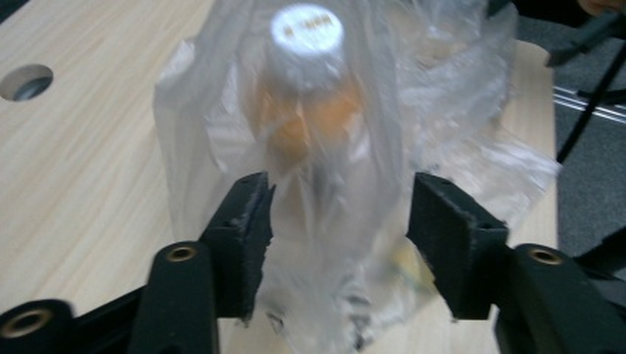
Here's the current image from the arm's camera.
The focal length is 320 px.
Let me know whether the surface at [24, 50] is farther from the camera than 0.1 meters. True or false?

true

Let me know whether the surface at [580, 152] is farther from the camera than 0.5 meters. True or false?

true

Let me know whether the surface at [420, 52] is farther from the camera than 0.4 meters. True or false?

false

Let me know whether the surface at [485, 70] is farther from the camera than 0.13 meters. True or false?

true

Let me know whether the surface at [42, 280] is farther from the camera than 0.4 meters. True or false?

false

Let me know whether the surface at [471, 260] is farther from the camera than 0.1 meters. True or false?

false

